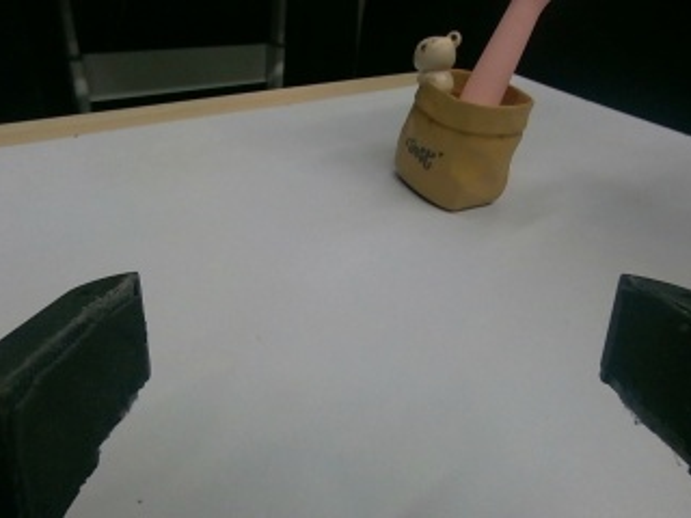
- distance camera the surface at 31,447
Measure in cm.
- Somewhere near 5.6 cm.
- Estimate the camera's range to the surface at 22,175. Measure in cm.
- Its depth is about 29.9 cm.
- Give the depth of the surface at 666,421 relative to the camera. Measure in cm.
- Approximately 7.3 cm.
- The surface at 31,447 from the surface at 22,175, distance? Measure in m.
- They're about 0.308 m apart.
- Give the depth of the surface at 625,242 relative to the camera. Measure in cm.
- Roughly 33.6 cm from the viewpoint.
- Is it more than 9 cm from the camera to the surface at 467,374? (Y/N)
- Y
